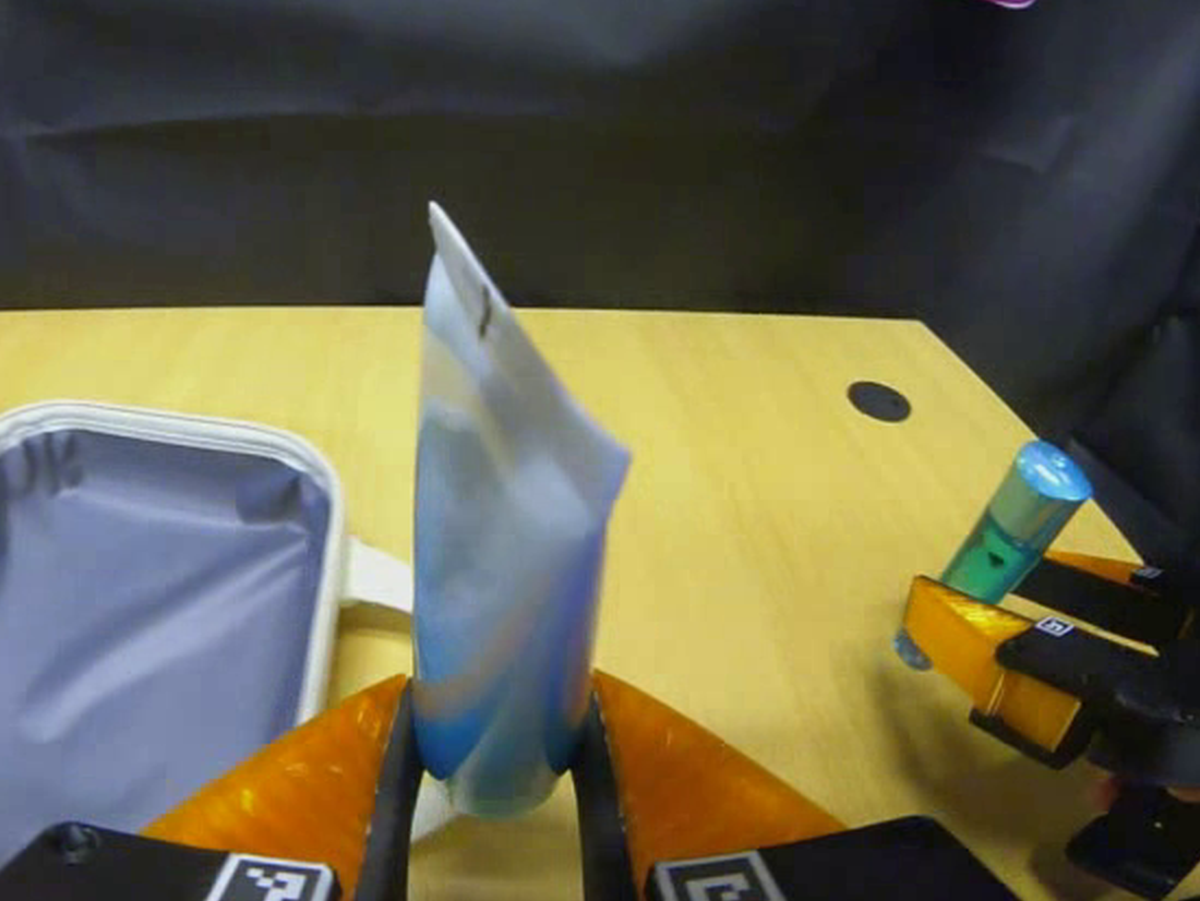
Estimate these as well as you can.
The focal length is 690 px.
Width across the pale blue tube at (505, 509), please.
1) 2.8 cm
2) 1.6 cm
1
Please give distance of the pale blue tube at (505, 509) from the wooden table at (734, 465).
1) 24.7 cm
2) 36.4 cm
2
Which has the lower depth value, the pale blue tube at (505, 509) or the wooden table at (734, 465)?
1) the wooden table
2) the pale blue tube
2
